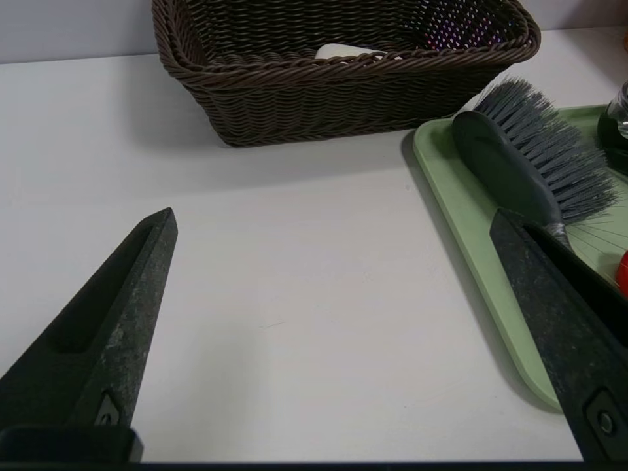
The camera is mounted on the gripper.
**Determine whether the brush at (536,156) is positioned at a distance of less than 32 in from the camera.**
Yep.

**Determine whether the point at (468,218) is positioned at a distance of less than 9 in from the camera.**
Nope.

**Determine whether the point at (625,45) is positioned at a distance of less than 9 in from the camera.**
Nope.

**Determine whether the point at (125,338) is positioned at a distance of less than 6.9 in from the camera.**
Yep.

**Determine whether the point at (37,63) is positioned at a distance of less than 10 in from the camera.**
Nope.

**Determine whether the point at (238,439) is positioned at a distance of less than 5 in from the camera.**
Nope.

